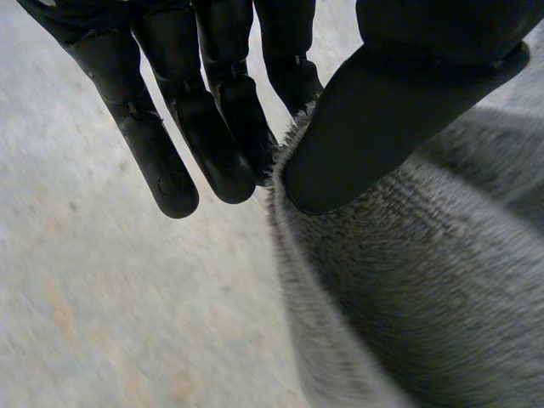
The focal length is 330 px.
1. what depth is the spot at pixel (225, 251) at
Report lengths in centimeters.
51.4 cm
2. How far do you reckon the spot at pixel (15, 353) is from the spot at pixel (72, 86) in centimeters?
45.4 cm
3. I'd like to know the distance between the spot at pixel (139, 352) and the spot at pixel (184, 257). Report lengths in centimeters.
14.2 cm
4. Camera-to-spot at pixel (184, 257) range in centimeters?
50.8 cm
5. Give the depth of the spot at pixel (32, 150) relative to the camera. Report lengths in centimeters.
56.3 cm
6. The spot at pixel (104, 240) is how far from the camera in centimeters?
51.4 cm
